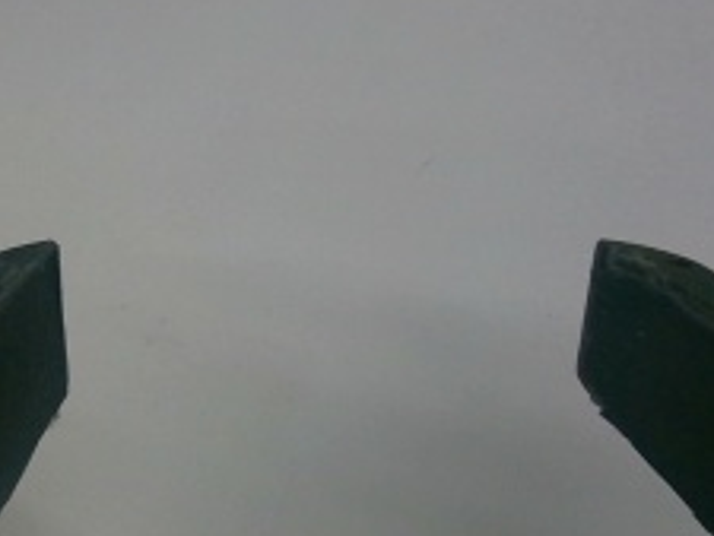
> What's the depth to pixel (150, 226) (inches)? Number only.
8.8
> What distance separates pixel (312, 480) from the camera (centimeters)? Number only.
17.0
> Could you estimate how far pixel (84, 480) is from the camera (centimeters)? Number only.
17.6
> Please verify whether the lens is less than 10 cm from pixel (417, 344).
Nope.
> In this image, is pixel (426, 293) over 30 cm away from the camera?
Nope.
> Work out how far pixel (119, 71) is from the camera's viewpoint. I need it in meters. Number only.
0.279
